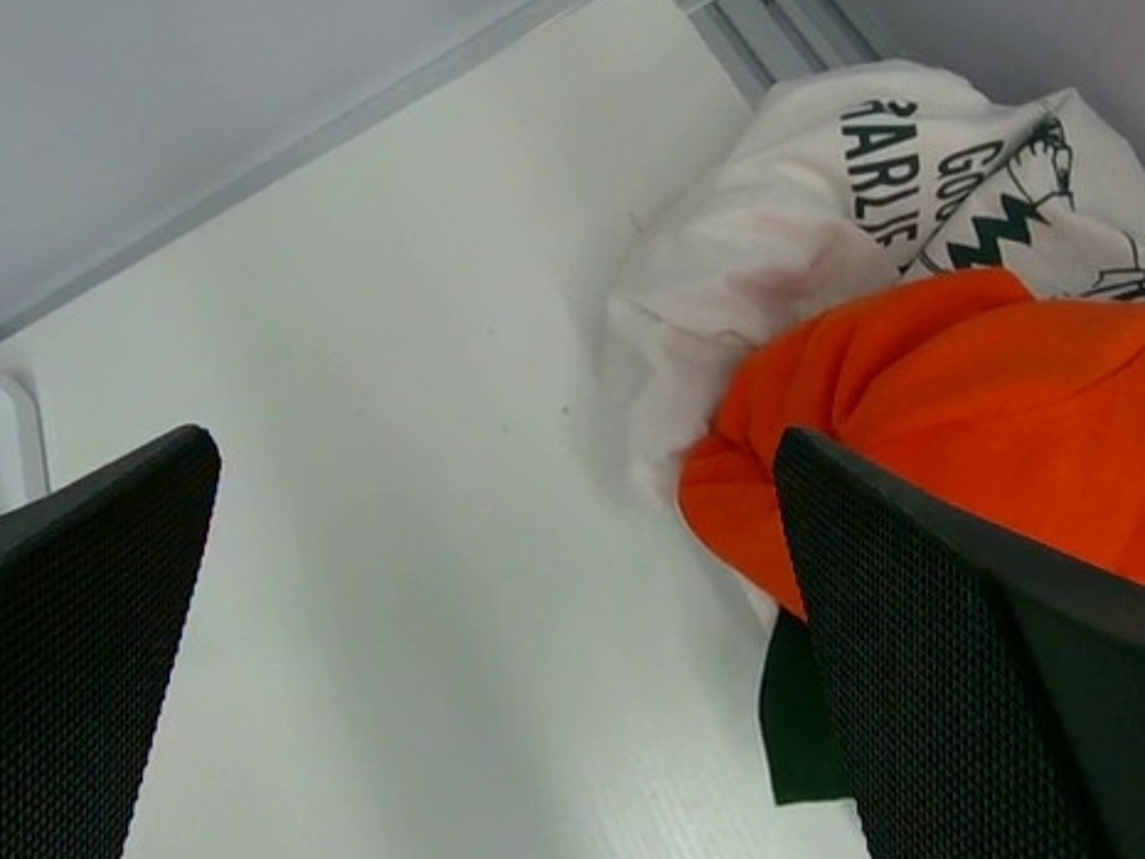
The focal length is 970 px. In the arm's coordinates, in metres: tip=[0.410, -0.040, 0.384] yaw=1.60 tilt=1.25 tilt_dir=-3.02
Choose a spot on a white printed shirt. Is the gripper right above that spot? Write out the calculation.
White printed shirt: at (890, 173)
Spot straight below the gripper: (708, 601)
Error right in the image ≈ 0.099 m
Error up in the image ≈ 0.169 m
Image right, in the arm's axes = (cos(yaw), sin(yaw)) = (cos(1.60), sin(1.60)) = (-0.029, 1.000)
Image up, in the arm's axes = (-sin(yaw), cos(yaw)) = (-1.000, -0.029)
Move = error right · image right + error up · image up = 0.099 · (-0.029, 1.000) + 0.169 · (-1.000, -0.029) = (-0.172, 0.094) m
Goal = tip + move = (0.410, -0.040) + (-0.172, 0.094) = (0.238, 0.054) m
Distance to move = √((-0.172)² + 0.094²) = 0.196 m
Lined up (within 0.02 m)? 0.196 ≥ 0.02, so no
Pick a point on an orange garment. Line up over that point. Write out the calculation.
Orange garment: at (1013, 419)
Spot straight below the gripper: (708, 601)
Error right in the image ≈ 0.116 m
Error up in the image ≈ 0.043 m
Image right, in the arm's axes = (cos(yaw), sin(yaw)) = (cos(1.60), sin(1.60)) = (-0.029, 1.000)
Image up, in the arm's axes = (-sin(yaw), cos(yaw)) = (-1.000, -0.029)
Move = error right · image right + error up · image up = 0.116 · (-0.029, 1.000) + 0.043 · (-1.000, -0.029) = (-0.046, 0.115) m
Goal = tip + move = (0.410, -0.040) + (-0.046, 0.115) = (0.364, 0.075) m
Distance to move = √((-0.046)² + 0.115²) = 0.124 m
Lined up to begin with (within 0.02 m)? 0.124 ≥ 0.02, so no
